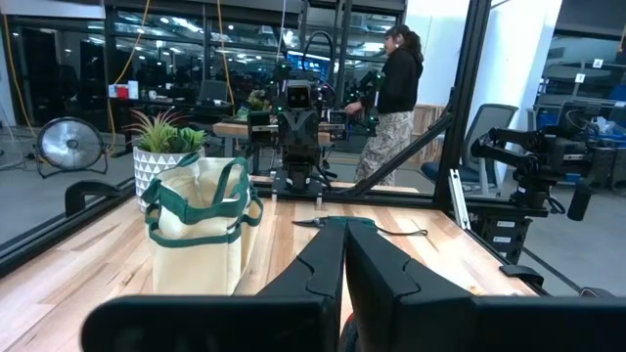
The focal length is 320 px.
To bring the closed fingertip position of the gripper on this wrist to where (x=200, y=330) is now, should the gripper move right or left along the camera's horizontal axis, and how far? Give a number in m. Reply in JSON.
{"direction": "left", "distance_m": 0.023}

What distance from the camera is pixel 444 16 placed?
4.921 meters

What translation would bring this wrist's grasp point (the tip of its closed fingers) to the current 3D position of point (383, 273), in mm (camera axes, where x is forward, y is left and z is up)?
(-43, -4, -1)

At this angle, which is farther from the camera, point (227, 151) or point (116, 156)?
point (116, 156)

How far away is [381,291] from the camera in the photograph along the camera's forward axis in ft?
0.208

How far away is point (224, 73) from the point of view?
4.787 metres

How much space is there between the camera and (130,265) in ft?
1.467

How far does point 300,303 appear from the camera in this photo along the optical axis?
0.118ft

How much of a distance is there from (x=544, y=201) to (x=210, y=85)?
4687mm

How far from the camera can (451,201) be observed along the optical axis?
78.7 cm

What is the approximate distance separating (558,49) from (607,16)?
2.337 ft

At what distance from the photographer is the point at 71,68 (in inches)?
176.24

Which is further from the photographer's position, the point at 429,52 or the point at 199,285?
the point at 429,52

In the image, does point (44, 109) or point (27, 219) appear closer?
point (27, 219)

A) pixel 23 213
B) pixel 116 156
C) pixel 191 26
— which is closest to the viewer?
pixel 23 213

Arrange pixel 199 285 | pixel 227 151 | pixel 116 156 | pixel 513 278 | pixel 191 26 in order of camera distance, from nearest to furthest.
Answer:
pixel 199 285 → pixel 513 278 → pixel 227 151 → pixel 116 156 → pixel 191 26

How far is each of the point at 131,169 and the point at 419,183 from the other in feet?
10.786

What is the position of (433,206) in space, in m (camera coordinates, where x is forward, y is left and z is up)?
(0.812, -0.304, -0.071)

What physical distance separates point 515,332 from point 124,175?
13.273 feet

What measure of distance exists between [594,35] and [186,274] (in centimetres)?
612.4

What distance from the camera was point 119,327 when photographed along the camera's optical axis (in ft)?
0.116

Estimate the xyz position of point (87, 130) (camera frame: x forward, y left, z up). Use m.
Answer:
(3.437, 2.492, 0.534)

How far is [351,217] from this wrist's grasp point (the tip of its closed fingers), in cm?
59.4

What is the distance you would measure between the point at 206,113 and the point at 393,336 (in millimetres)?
5075

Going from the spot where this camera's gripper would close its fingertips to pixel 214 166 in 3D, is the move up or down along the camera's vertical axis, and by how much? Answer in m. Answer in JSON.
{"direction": "up", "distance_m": 0.039}

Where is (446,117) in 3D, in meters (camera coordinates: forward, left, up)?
(0.751, -0.312, 0.146)

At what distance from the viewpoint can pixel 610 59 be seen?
443.0 cm
